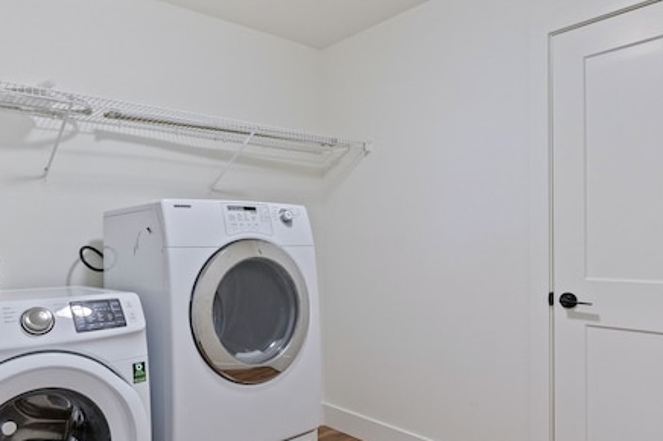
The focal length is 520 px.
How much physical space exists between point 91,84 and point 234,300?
1192mm

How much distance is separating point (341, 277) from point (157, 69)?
149 cm

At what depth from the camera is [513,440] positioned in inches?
86.5

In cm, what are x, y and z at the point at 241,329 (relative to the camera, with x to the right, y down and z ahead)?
(-34, 41, 187)

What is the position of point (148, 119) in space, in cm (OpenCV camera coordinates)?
(-85, -46, 233)

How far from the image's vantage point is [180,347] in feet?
5.30

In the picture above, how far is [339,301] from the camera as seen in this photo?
9.84 ft

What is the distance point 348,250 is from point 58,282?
1536 millimetres

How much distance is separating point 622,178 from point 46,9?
2342mm

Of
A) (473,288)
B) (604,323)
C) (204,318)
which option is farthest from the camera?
(473,288)

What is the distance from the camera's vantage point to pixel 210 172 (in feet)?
8.69

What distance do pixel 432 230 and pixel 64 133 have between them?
1.74m

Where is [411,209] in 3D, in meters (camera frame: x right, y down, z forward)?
(0.39, -0.05, 2.65)

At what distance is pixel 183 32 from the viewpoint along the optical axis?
256 cm

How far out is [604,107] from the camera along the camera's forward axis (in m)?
2.02

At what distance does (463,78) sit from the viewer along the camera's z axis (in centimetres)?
246

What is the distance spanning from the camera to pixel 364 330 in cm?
285

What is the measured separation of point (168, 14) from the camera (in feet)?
8.23

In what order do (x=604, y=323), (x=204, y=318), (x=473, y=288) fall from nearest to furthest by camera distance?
(x=204, y=318) → (x=604, y=323) → (x=473, y=288)

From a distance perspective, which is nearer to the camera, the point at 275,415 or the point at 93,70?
the point at 275,415

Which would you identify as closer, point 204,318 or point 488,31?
point 204,318

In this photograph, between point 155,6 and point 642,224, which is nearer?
point 642,224

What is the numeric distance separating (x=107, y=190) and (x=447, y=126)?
5.24 feet
